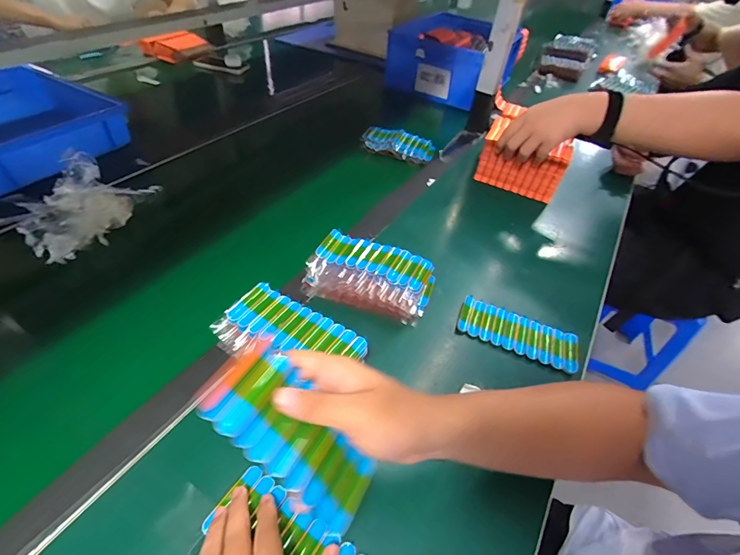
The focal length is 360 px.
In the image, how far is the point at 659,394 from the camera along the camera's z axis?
0.313 m

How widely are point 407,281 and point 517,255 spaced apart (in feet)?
0.908

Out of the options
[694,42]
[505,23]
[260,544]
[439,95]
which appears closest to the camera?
[260,544]

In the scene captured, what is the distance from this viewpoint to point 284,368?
0.263 metres

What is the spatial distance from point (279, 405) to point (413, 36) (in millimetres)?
1054

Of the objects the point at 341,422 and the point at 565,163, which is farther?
the point at 565,163

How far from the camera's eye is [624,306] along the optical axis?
1.020 metres

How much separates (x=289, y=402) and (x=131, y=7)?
1.754 m

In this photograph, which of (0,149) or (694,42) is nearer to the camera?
(0,149)

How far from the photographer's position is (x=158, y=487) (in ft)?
1.088

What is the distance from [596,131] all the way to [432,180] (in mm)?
289

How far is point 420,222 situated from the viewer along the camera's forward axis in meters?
0.660

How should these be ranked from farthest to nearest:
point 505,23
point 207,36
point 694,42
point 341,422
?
point 694,42, point 207,36, point 505,23, point 341,422

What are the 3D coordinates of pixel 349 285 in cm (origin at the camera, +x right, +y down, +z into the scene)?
(-2.7, 1.1, 47.9)

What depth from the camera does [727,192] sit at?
2.100 feet

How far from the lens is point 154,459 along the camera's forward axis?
13.58 inches

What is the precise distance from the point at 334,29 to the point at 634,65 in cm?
126.1

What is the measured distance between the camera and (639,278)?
0.971 m

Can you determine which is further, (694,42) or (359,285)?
(694,42)

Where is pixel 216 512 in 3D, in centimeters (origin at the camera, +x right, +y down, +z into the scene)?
(-13.5, 20.7, 32.0)

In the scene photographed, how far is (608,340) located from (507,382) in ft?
4.435

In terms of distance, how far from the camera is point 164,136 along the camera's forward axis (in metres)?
1.640

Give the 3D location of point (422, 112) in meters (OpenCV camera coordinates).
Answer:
(0.164, -0.517, 1.141)
